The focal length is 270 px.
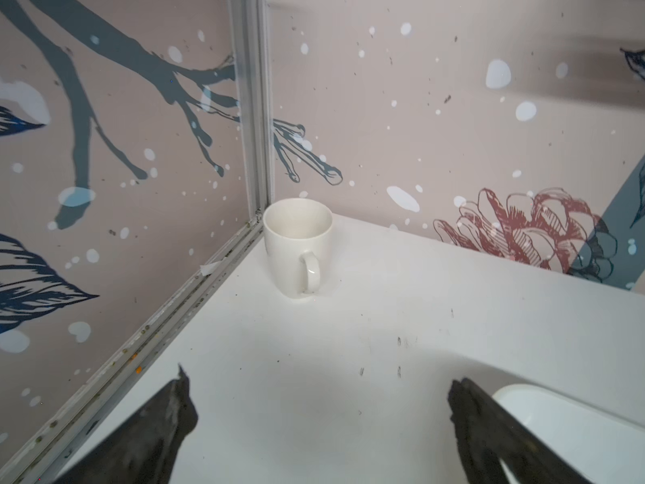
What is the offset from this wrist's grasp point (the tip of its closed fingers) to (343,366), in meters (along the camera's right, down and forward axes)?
(0.023, 0.074, 0.194)

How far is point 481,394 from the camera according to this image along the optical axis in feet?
0.271

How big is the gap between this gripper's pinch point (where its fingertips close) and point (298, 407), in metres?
0.188

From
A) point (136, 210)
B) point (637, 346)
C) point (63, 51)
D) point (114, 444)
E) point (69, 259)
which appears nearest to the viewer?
point (114, 444)

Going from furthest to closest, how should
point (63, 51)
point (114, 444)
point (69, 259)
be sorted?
point (69, 259) → point (63, 51) → point (114, 444)

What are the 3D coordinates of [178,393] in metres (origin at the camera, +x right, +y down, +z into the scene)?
(-0.047, 0.047, 0.089)

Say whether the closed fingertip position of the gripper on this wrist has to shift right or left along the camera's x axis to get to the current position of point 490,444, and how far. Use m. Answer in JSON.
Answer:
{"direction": "right", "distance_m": 0.048}

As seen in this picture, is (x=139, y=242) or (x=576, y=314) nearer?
(x=139, y=242)

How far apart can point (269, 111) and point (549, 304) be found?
50.7 cm

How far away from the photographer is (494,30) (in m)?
0.341

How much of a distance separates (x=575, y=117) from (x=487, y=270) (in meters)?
0.220

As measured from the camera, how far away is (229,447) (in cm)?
22.9

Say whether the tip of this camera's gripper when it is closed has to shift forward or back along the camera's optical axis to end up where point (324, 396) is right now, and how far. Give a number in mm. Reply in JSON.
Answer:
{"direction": "forward", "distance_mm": 170}

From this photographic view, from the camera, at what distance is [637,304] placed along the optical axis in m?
0.392

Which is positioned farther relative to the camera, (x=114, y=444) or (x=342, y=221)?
(x=342, y=221)

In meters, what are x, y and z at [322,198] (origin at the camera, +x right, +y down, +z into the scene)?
(-0.001, -0.080, 0.530)

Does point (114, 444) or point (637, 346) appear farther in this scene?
point (637, 346)

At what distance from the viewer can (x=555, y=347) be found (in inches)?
12.93

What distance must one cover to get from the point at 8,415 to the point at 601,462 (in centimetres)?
50.4

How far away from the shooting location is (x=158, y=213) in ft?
1.119

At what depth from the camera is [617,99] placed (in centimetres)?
34.1

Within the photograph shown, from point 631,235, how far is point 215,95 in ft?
2.091

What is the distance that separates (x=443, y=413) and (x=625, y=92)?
1.374 feet

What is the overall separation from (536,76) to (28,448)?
0.680 meters

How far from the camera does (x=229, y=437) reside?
0.768 feet

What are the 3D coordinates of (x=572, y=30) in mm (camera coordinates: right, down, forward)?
(296, -235, 322)

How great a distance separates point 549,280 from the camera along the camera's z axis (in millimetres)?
418
